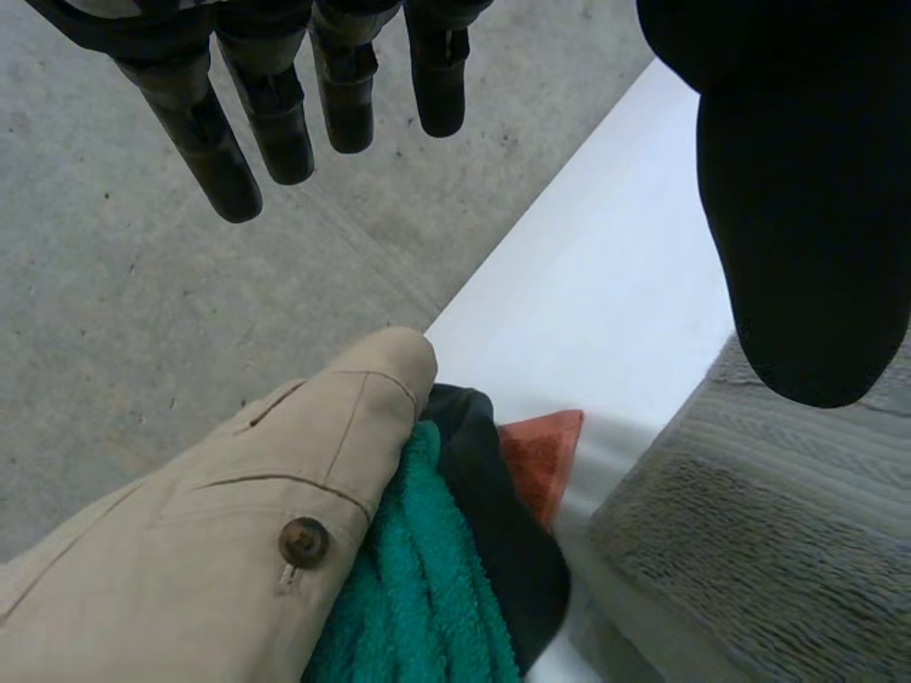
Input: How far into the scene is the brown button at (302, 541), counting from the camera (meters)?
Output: 0.173 m
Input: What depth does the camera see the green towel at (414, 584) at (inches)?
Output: 7.6 in
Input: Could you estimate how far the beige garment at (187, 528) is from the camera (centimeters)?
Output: 18.5 cm
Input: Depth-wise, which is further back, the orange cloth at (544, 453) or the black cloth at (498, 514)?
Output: The orange cloth
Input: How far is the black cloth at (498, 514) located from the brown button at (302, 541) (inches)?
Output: 3.1 in
